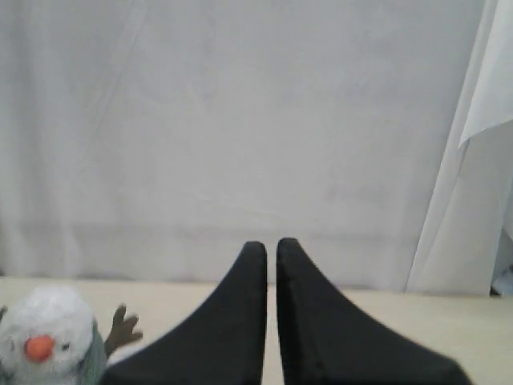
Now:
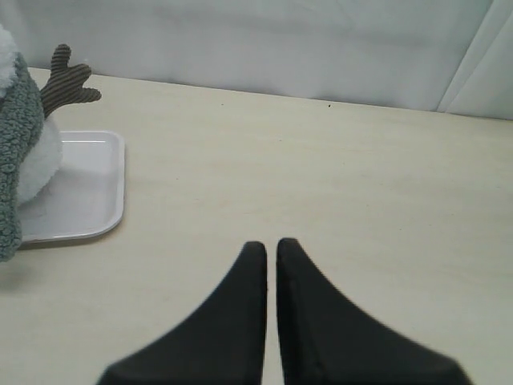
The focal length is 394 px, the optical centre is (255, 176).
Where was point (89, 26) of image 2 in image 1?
[125, 249]
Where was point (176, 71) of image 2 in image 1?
[192, 275]
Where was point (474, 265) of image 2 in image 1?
out of view
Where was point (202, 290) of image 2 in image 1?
out of view
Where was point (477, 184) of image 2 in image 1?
hidden
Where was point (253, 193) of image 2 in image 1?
out of view
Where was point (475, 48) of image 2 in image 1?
[423, 242]
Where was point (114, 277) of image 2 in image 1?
out of view
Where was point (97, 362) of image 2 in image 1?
out of view
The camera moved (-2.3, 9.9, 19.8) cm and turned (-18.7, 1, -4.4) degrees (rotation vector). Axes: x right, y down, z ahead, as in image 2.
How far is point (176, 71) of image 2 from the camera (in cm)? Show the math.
Same point in image 1: (192, 275)
Lens distortion: small
Corrected for the turn = (192, 275) rotated by (18.7, -1, 4.4) degrees = (184, 139)
Disparity in y = 139 − 71 = 68 px
Pixels from centre = 139 − 176 = -37 px
Depth = (focal length × move down − pixels from centre × move ahead) ÷ disparity = (394 × 9.9 − (-37) × 19.8) ÷ 68 = (3900.6 − (-732.6)) ÷ 68 = 4633.2 ÷ 68 = 68.1 cm
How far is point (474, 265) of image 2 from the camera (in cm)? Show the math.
Same point in image 1: out of view, so can't triangulate
Depth by eye ≈ 40.3 cm
